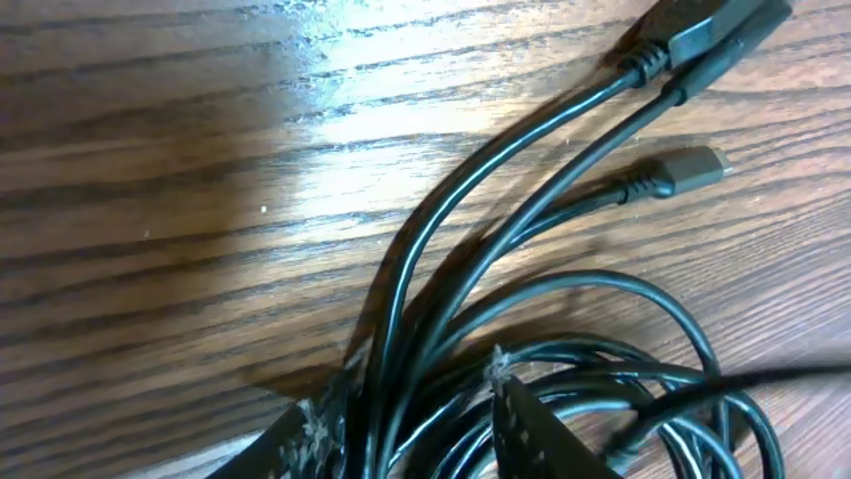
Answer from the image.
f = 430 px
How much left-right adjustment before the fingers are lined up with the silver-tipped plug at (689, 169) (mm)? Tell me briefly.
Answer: 72 mm right, roughly.
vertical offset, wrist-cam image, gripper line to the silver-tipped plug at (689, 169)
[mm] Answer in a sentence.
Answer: Shift 38 mm up to line up.
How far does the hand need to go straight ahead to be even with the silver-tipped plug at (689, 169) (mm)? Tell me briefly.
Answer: Something like 42 mm.
